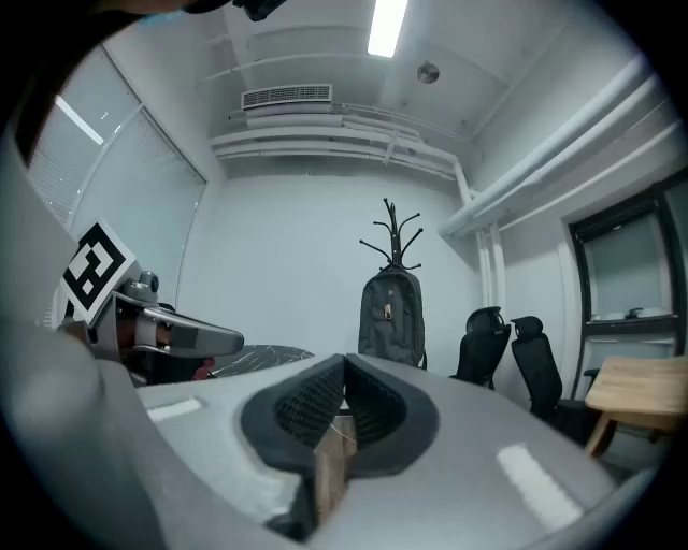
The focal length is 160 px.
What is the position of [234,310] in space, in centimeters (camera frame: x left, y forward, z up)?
(107.6, 139.4, -38.7)

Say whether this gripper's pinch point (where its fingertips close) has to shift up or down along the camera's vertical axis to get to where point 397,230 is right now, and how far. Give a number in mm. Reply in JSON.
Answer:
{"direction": "up", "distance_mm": 288}

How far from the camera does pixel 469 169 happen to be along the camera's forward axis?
149.0cm

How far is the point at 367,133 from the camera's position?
51.73 inches

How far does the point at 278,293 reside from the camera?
1.470m

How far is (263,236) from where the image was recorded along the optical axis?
5.107 ft

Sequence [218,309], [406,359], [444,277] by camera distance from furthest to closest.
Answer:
[444,277]
[218,309]
[406,359]

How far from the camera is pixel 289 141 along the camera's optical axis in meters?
1.378

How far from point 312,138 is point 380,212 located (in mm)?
1100

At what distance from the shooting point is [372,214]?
1.720 m

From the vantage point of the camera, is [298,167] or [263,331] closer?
[263,331]

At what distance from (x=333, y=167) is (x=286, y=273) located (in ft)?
4.597

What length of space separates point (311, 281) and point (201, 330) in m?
1.420

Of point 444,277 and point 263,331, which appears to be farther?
point 444,277

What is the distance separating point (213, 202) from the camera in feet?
5.058

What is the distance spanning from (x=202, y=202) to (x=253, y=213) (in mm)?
609

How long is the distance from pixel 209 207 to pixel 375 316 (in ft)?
6.864

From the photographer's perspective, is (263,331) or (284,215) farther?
(284,215)

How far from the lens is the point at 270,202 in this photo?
1634mm

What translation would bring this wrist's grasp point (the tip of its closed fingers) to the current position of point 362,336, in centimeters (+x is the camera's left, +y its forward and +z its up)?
(-9.7, 66.1, -27.0)

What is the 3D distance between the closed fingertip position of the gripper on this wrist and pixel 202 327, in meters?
0.122

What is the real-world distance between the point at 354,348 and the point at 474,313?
105.0 centimetres

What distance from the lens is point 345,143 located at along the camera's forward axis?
1.435m

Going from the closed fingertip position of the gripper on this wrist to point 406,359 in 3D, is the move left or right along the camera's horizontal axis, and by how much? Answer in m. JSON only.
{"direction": "right", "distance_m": 0.274}

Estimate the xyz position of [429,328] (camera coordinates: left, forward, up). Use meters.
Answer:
(-0.896, 1.551, -0.598)

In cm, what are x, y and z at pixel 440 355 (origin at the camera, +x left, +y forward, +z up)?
(-104.0, 150.5, -91.0)

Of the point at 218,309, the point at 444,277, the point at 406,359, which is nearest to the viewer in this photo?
the point at 406,359
